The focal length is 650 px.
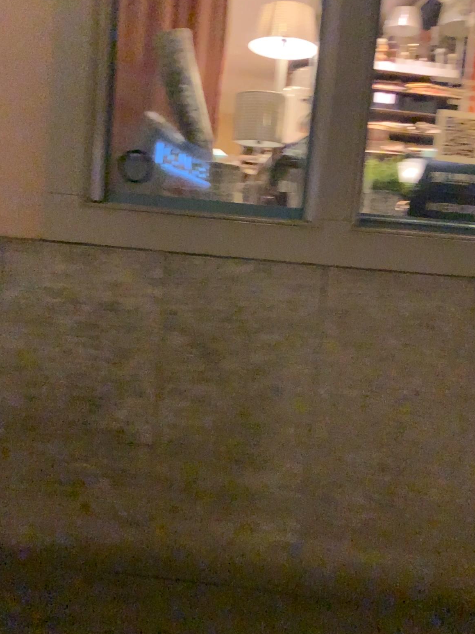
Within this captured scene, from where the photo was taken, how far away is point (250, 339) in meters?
2.52

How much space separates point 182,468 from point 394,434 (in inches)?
33.2

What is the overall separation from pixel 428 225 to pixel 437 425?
794 millimetres

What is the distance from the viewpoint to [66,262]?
96.8 inches

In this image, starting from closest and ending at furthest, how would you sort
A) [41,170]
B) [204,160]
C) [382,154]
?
[41,170], [204,160], [382,154]

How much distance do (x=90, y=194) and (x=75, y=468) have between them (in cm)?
105

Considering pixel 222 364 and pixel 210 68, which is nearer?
pixel 222 364

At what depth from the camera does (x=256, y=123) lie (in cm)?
273

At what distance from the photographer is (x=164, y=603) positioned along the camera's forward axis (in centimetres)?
236

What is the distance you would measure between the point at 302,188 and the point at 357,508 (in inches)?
51.9

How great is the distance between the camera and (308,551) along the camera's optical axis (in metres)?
2.59

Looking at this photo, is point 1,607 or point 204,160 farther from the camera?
point 204,160

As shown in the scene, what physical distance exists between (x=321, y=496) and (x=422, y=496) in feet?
1.34

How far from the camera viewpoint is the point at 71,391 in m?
2.49

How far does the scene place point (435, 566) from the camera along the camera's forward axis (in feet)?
8.63

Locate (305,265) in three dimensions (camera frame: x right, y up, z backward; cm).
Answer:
(26, 20, -252)

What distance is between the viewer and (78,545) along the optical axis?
8.31ft

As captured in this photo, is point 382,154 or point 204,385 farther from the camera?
point 382,154

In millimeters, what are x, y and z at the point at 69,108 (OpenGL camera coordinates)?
(-622, 769, -2427)

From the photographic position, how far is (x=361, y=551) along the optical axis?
260cm

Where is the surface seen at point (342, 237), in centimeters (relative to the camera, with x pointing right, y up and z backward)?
(41, 30, -253)

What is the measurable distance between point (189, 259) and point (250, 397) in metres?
0.58

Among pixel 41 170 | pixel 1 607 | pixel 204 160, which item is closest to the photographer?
pixel 1 607
